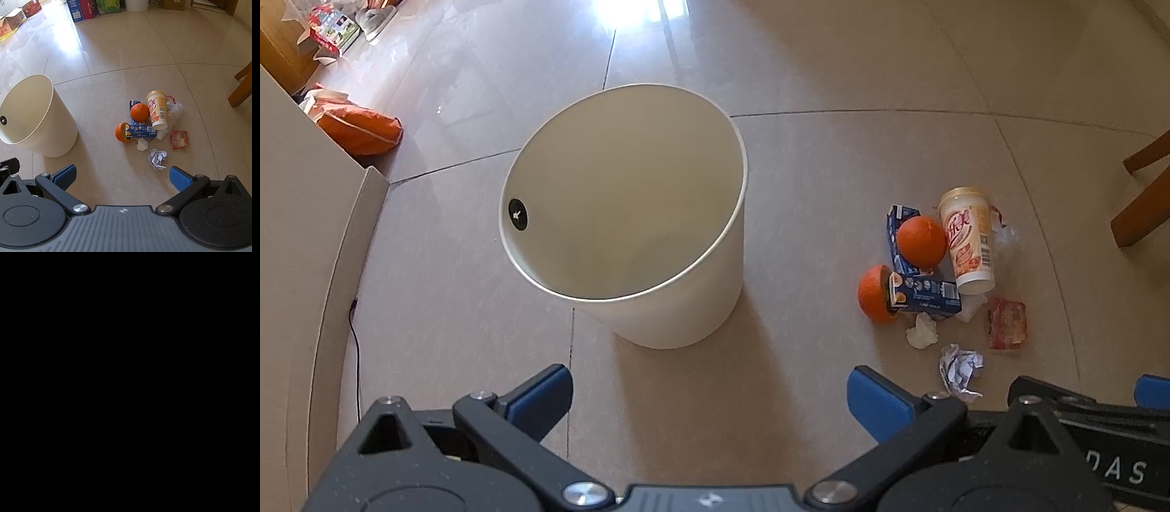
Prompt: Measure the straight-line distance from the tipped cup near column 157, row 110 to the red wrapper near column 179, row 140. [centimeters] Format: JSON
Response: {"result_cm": 14.4}

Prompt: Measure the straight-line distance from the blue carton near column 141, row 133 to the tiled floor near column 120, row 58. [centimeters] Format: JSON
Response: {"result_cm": 45.6}

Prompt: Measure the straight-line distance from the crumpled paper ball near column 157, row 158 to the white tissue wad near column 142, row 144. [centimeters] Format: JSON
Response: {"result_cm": 7.3}

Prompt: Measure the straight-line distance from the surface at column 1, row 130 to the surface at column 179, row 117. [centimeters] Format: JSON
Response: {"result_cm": 65.7}

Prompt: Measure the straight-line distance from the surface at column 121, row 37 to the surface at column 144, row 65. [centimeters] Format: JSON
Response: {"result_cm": 30.7}

